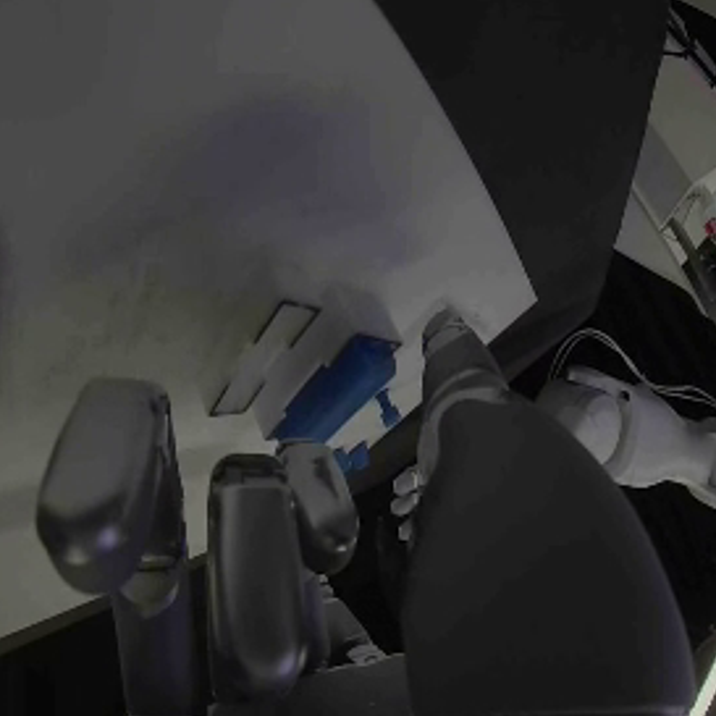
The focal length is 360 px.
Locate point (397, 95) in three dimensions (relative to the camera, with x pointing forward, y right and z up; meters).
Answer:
(0.089, 0.009, 0.058)

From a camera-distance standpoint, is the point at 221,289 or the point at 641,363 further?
the point at 641,363

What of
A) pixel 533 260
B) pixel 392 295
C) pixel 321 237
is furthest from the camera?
pixel 533 260

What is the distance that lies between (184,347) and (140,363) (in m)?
0.016

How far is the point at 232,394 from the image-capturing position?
15.0 cm

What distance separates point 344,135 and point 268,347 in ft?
0.243

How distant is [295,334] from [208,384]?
38 mm

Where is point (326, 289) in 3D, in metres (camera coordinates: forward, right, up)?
(0.138, -0.012, 0.021)

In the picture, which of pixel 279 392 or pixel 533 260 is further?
pixel 533 260

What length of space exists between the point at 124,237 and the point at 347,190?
63mm

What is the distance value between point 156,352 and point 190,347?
0.47 inches

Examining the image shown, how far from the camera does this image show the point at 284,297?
0.126m

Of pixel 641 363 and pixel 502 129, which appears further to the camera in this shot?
pixel 641 363

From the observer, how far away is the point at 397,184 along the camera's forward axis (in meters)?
0.116

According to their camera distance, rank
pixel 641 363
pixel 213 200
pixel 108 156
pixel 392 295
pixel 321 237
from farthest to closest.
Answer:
pixel 641 363, pixel 392 295, pixel 321 237, pixel 213 200, pixel 108 156

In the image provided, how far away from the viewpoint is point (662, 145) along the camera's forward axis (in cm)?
95.8

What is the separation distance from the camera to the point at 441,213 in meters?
0.143

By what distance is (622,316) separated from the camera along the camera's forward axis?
43.45 inches

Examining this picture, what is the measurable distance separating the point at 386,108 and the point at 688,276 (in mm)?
1837

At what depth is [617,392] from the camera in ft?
1.298

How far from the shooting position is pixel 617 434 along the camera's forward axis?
372 mm

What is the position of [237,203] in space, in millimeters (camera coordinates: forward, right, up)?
(89, -31, 33)

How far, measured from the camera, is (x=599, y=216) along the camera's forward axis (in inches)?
9.92
